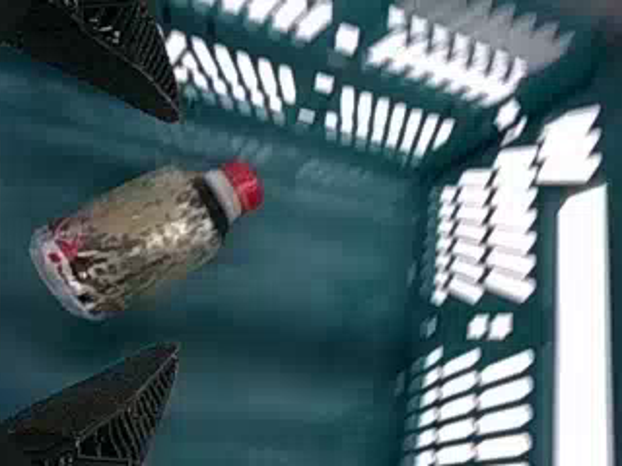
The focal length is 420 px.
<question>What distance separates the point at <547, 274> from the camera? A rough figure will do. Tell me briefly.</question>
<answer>Maybe 22 cm.</answer>
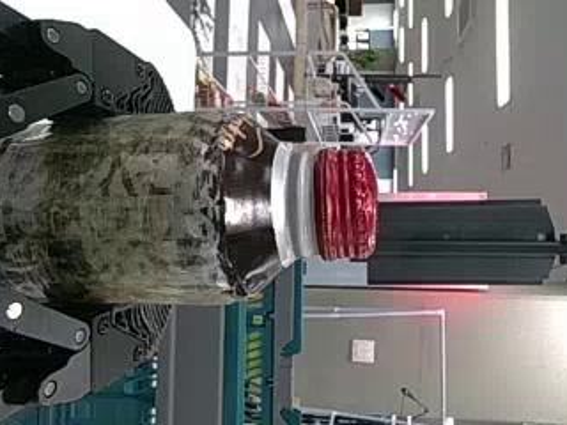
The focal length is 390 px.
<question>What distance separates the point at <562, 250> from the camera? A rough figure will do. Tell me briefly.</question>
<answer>Maybe 131 cm.</answer>
